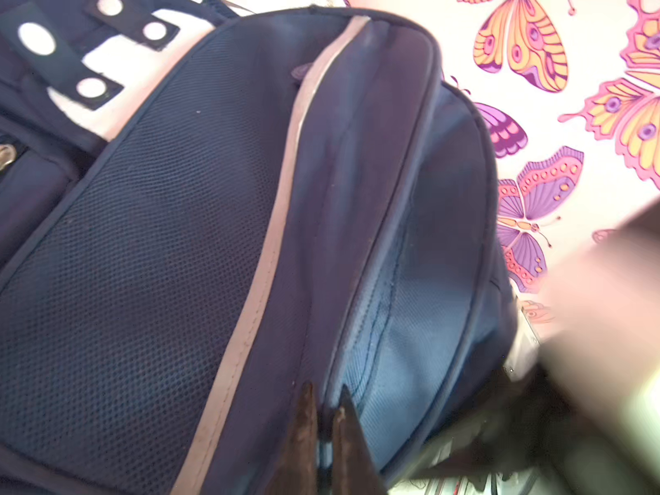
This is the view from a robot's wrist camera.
Tell me how far into the scene the surface at x=234, y=368 sits, measured from the camera. (in centimetres) Just the number. 11.6
I'm trying to tell which is farther from the camera, the surface at x=306, y=437 or the surface at x=103, y=177. surface at x=103, y=177
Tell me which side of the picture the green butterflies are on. The butterflies are on the right, but they're pink, purple and yellow, not green.
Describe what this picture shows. A dark blue bag with mesh fabric and a pale trim strip lies on a white surface printed with colorful butterflies, with dark gripper tips at the bottom edge and a blurry pale shape at the right.
how far away is the student bag at x=158, y=235 from the camera in this shot
(in centimetres) Just the number. 12.4
Is the surface at x=79, y=180 nearer than 6 cm to the camera or not? Reply YES or NO. NO
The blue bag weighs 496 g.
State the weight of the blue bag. The blue bag weighs 496 g.
